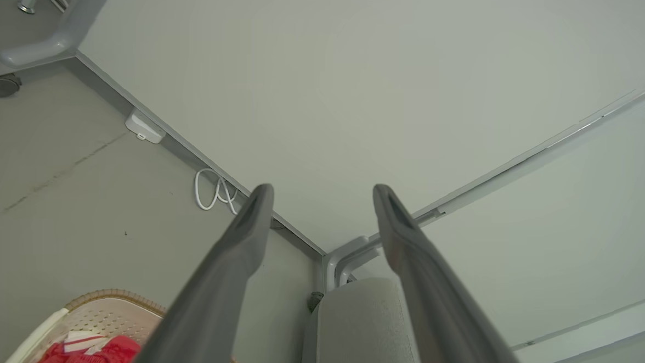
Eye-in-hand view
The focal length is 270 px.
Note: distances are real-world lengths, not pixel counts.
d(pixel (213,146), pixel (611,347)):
1748 millimetres
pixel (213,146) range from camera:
759 millimetres
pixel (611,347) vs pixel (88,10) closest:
Pixel (88,10)
